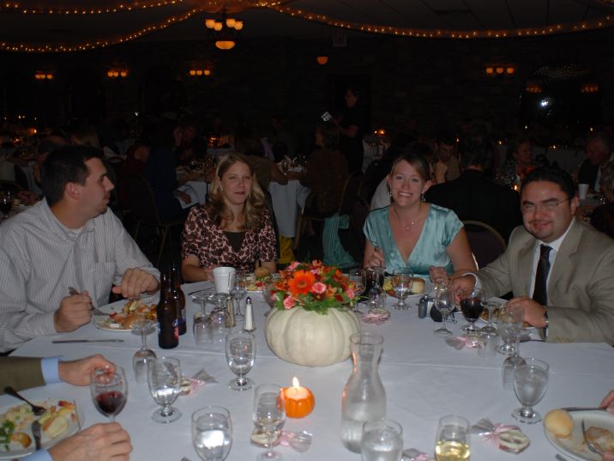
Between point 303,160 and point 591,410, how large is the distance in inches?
298

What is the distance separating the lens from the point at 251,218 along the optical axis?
332 cm

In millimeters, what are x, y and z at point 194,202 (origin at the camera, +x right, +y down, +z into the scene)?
(-1333, -335, 6701)

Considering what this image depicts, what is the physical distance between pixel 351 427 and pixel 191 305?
117cm

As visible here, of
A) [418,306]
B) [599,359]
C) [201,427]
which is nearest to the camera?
[201,427]

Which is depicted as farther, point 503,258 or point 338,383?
point 503,258

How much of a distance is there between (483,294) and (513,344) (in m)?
0.20

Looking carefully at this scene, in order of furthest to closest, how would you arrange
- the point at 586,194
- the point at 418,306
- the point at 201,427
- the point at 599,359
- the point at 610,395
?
the point at 586,194 > the point at 418,306 > the point at 599,359 > the point at 610,395 > the point at 201,427

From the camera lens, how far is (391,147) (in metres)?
6.53

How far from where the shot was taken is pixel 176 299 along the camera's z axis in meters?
2.05

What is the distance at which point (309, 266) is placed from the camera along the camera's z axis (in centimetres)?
183

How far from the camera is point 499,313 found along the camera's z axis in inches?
75.7

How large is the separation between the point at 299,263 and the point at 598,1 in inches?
321

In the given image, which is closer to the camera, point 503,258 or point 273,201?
point 503,258

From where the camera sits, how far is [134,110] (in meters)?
16.5

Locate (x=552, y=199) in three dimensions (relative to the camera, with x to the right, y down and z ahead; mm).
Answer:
(1031, -129, 2354)

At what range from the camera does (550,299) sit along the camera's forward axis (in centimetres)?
238

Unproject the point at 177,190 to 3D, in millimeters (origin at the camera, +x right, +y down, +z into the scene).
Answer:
(-1539, -477, 6716)

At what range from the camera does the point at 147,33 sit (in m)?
13.6

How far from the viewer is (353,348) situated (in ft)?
4.56

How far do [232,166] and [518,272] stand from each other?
165 centimetres

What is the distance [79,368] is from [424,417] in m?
1.00

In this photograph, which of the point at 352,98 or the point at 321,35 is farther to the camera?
the point at 321,35
